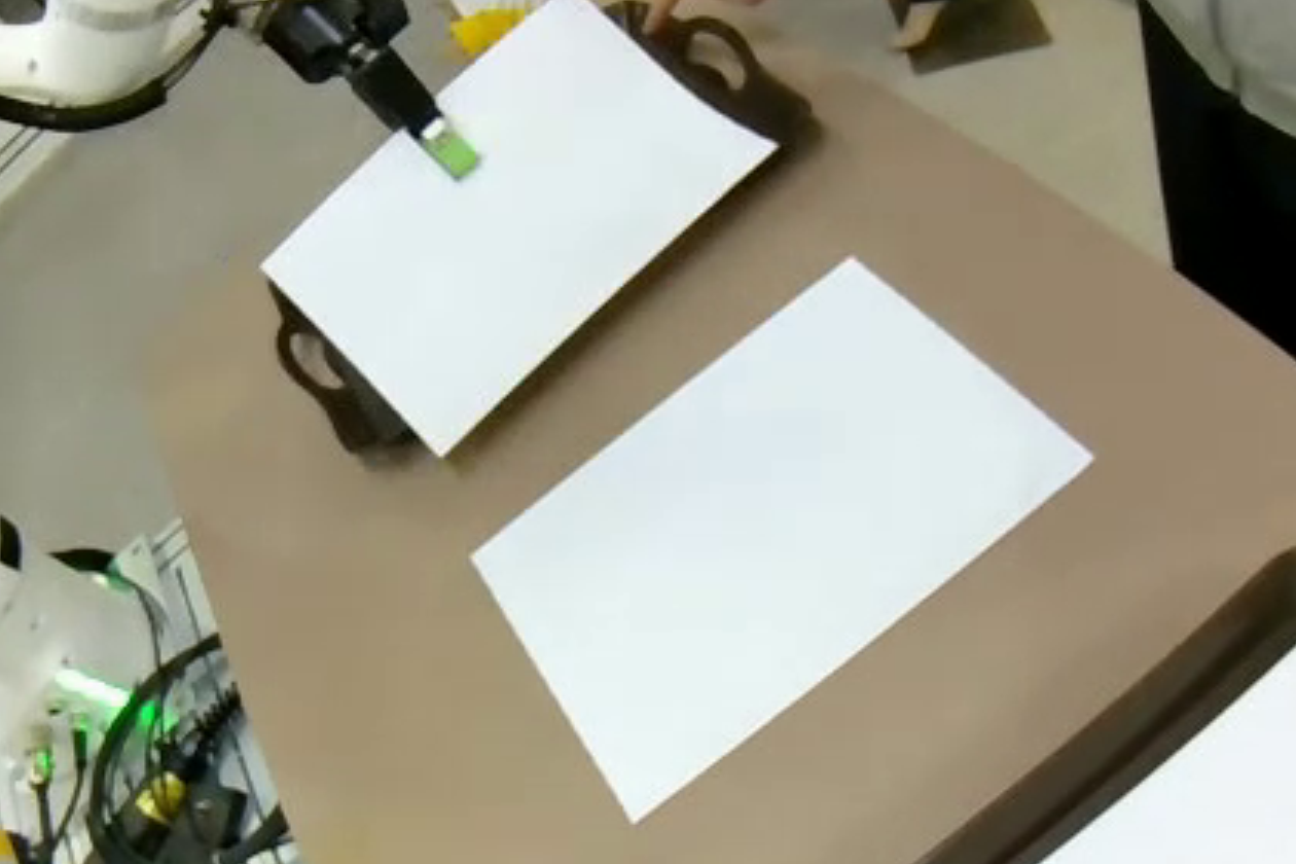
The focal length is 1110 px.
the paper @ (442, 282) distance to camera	719 mm
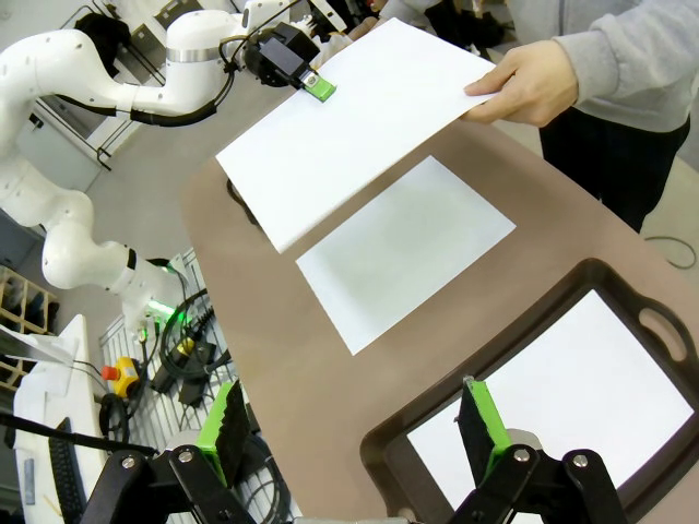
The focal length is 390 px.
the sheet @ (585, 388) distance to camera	388 mm
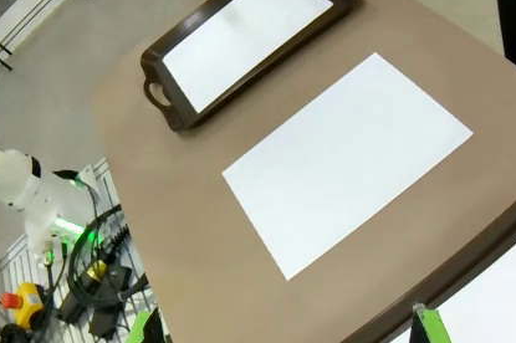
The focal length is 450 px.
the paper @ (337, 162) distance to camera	590 mm
